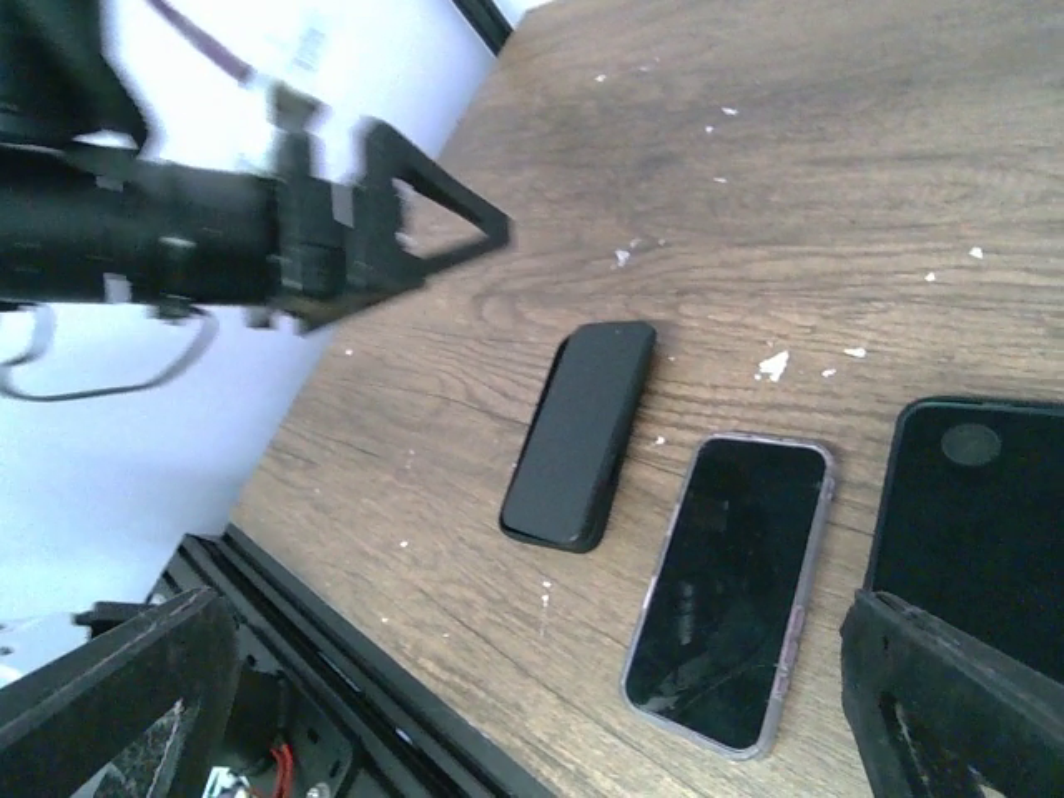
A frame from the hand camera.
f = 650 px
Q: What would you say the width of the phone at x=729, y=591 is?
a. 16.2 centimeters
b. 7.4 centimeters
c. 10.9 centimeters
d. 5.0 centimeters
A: b. 7.4 centimeters
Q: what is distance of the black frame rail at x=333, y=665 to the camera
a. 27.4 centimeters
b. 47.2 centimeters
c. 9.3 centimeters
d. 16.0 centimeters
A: b. 47.2 centimeters
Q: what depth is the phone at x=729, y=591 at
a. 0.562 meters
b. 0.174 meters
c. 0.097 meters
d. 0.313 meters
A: d. 0.313 meters
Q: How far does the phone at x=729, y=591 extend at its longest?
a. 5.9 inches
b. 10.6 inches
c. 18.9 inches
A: a. 5.9 inches
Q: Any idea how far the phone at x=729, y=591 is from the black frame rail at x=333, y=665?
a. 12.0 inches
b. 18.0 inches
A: a. 12.0 inches
